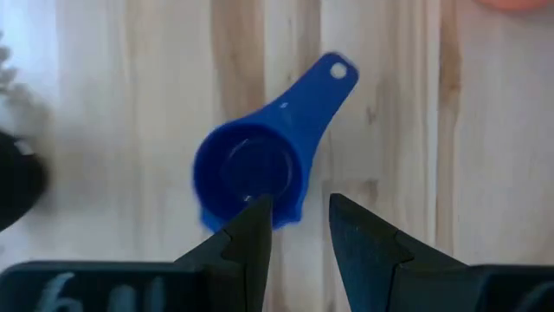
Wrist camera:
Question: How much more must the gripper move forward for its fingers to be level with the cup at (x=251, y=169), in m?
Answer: Roughly 0.111 m

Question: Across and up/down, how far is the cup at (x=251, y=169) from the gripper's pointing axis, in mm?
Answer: Left: 32 mm, down: 29 mm

